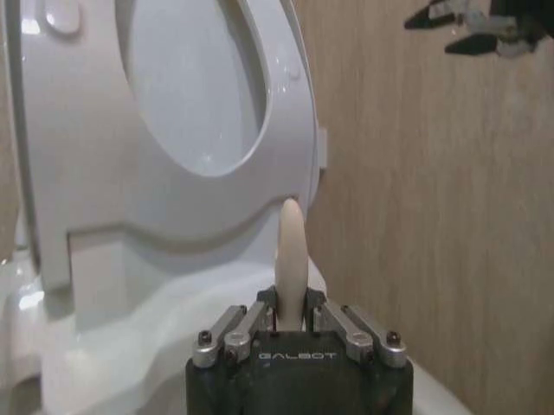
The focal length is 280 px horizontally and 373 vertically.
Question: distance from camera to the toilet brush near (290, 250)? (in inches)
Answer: 6.8 inches

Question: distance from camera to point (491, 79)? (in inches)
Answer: 21.2 inches

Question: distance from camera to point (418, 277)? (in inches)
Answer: 26.8 inches

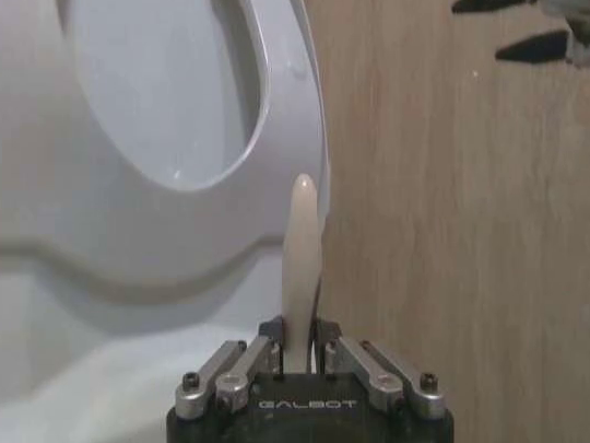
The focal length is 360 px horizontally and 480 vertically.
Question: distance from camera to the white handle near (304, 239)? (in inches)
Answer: 7.9 inches

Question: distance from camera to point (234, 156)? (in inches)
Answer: 16.5 inches

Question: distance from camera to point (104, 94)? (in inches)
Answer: 13.3 inches

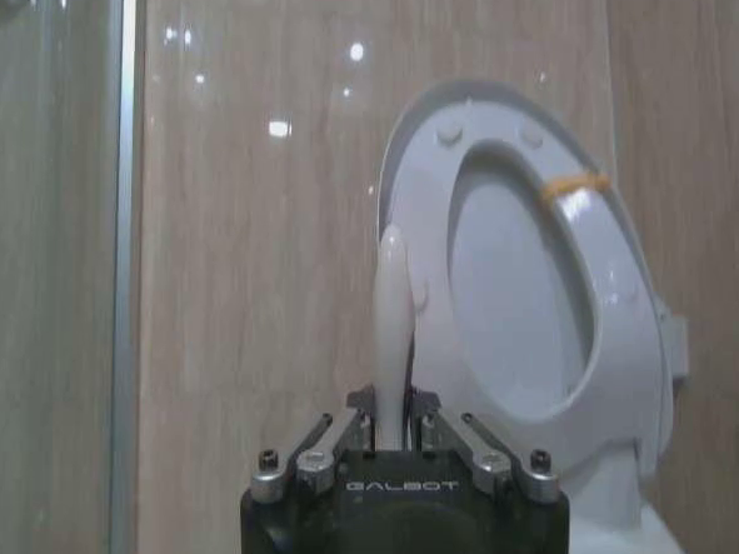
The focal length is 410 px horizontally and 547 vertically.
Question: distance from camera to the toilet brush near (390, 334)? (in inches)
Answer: 8.1 inches

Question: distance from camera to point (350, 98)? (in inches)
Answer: 35.5 inches

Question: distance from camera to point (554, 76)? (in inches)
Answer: 39.0 inches

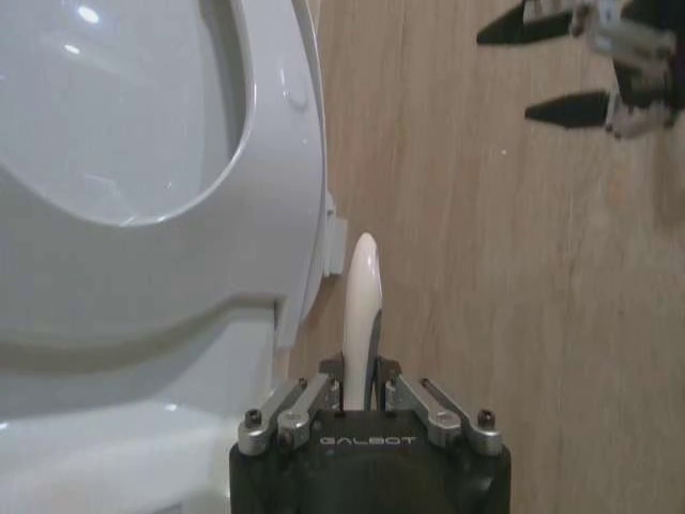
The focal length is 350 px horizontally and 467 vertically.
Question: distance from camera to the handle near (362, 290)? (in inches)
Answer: 7.3 inches

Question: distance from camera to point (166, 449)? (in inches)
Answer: 10.0 inches

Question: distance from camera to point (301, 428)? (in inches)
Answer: 4.2 inches

